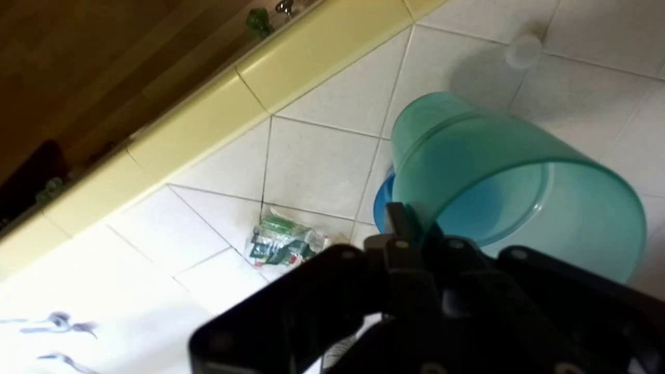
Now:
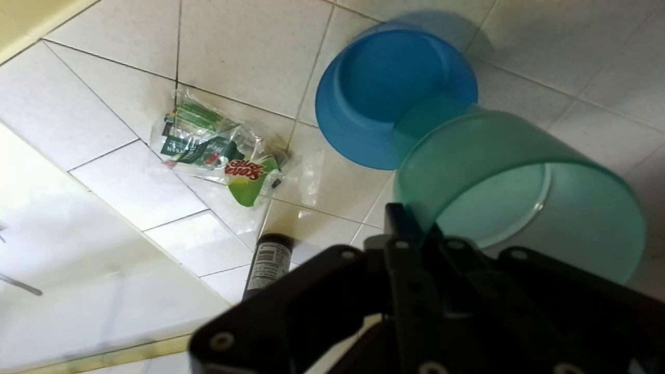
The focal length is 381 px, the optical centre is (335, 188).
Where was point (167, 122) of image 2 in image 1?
[255, 233]
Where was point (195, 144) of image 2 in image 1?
[277, 248]
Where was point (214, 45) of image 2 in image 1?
[291, 175]
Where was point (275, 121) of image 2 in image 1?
[338, 223]
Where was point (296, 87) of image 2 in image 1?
[354, 196]
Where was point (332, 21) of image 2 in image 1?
[379, 149]
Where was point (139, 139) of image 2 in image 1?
[231, 247]
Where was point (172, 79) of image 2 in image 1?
[259, 200]
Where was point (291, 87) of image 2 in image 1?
[350, 197]
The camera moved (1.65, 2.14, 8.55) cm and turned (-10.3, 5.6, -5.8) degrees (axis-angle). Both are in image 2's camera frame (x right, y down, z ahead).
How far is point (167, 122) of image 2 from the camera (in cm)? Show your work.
Match in image 1: (255, 233)
Lens distortion: small
With the camera's turn undone = (255, 233) rotated by (10.3, -5.6, 5.8) degrees = (215, 154)
Shift in x = 215 − 167 = 48 px
Pixels from centre = 215 − 335 = -120 px
Depth = (focal length × move right − pixels from centre × move ahead) ÷ shift = (381 × 1.65 − (-120) × 8.55) ÷ 48 = (628.65 − (-1026)) ÷ 48 = 1654.65 ÷ 48 = 34.5 cm
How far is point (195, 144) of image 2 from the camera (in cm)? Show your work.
Match in image 1: (277, 248)
Lens distortion: small
With the camera's turn undone = (277, 248) rotated by (10.3, -5.6, 5.8) degrees = (237, 171)
Shift in x = 237 − 195 = 42 px
Pixels from centre = 237 − 335 = -98 px
Depth = (focal length × move right − pixels from centre × move ahead) ÷ shift = (381 × 1.65 − (-98) × 8.55) ÷ 42 = (628.65 − (-837.9)) ÷ 42 = 1466.55 ÷ 42 = 34.9 cm
